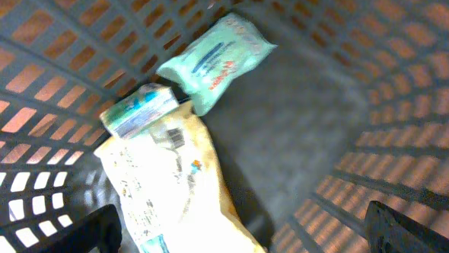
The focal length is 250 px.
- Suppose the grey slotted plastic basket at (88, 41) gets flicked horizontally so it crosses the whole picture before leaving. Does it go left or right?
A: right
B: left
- A
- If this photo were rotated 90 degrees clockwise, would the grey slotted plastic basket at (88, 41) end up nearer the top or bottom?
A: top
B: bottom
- A
